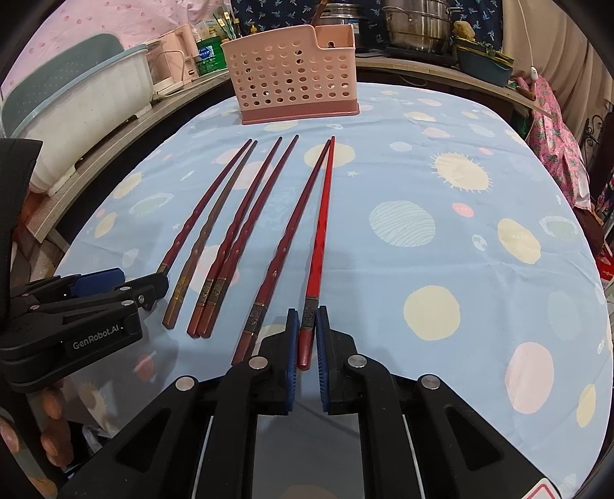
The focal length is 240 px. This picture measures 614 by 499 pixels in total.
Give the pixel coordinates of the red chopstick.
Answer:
(320, 230)

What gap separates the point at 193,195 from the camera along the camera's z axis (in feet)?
0.72

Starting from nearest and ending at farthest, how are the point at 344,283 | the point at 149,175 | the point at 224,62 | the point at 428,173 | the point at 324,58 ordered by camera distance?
the point at 344,283, the point at 428,173, the point at 324,58, the point at 149,175, the point at 224,62

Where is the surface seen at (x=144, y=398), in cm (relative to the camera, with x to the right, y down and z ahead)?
(-10.4, 8.9, 10.5)

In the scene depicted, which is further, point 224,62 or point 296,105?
point 224,62

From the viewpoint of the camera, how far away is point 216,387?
0.07m

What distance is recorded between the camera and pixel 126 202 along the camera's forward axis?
25.3 centimetres

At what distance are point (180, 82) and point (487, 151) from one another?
2.546 feet

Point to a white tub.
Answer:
(92, 96)

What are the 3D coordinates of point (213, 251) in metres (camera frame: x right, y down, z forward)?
(-0.072, -0.005, 0.169)

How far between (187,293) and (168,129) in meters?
0.48

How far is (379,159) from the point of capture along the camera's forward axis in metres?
0.21

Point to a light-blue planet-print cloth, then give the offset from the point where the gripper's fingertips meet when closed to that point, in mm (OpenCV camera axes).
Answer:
[441, 184], offset (116, -101, 51)

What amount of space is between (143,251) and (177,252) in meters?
0.05

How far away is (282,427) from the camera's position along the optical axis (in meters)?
0.09

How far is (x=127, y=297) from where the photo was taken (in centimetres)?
10.4

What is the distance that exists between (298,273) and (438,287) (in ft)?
0.28

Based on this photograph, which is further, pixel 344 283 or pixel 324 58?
pixel 324 58

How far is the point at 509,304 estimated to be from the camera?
10.9cm

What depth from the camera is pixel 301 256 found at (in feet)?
0.51
